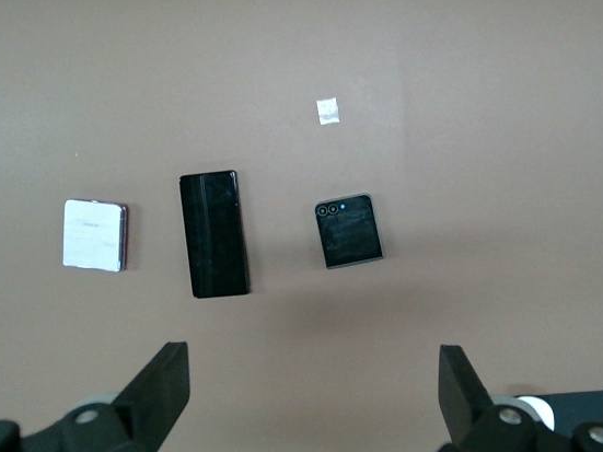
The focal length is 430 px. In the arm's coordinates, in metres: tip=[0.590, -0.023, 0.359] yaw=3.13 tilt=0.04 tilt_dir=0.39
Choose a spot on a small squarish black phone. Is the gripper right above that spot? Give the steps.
Small squarish black phone: at (346, 222)
Where the gripper would land: (344, 214)
Error right in the image ≈ 0.001 m
Error up in the image ≈ -0.010 m
Image right, in the arm's axes = (cos(yaw), sin(yaw)) = (cos(3.13), sin(3.13)) = (-1.000, 0.012)
Image up, in the arm's axes = (-sin(yaw), cos(yaw)) = (-0.012, -1.000)
Move = error right × image right + error up × image up = 0.001 × (-1.000, 0.012) + (-0.010) × (-0.012, -1.000) = (-0.001, 0.010) m
Target = tip + move = (0.590, -0.023) + (-0.001, 0.010) = (0.589, -0.013) m
Length of the move = √((-0.001)² + 0.010²) = 0.010 m
Lined up (within 0.02 m)? 0.010 < 0.02, so yes
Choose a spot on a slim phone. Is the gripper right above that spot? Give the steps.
Slim phone: at (218, 259)
Where the gripper would land: (344, 214)
Error right in the image ≈ -0.158 m
Error up in the image ≈ -0.053 m
Image right, in the arm's axes = (cos(yaw), sin(yaw)) = (cos(3.13), sin(3.13)) = (-1.000, 0.012)
Image up, in the arm's axes = (-sin(yaw), cos(yaw)) = (-0.012, -1.000)
Move = error right × image right + error up × image up = -0.158 × (-1.000, 0.012) + (-0.053) × (-0.012, -1.000) = (0.159, 0.051) m
Target = tip + move = (0.590, -0.023) + (0.159, 0.051) = (0.749, 0.028) m
Length of the move = √(0.159² + 0.051²) = 0.167 m
Lined up (within 0.02 m)? 0.167 ≥ 0.02, so no
